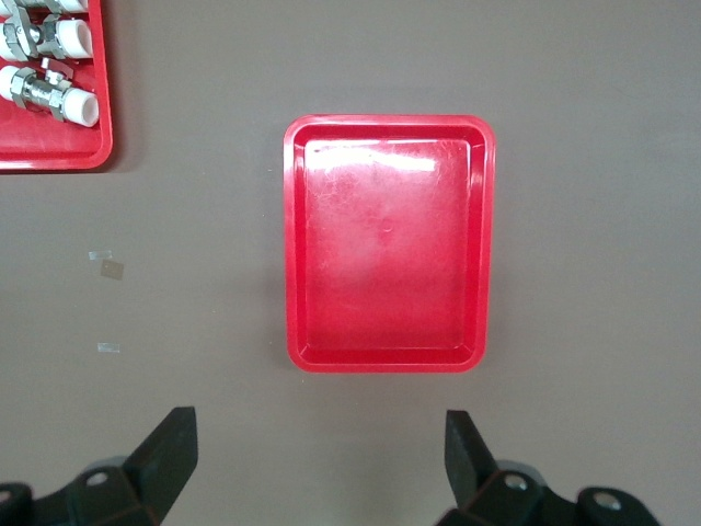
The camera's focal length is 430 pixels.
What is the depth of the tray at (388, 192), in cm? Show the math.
True span ≈ 33.0 cm
Edge pixels: (389, 115), (389, 372)
Apparent span = 372 - 115 = 257 px
Distance from the camera = focal length · true span / apparent span = 430 · 33.0 / 257 = 55.2 cm
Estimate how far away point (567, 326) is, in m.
0.592
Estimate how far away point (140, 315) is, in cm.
58.9
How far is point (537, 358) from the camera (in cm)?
59.9
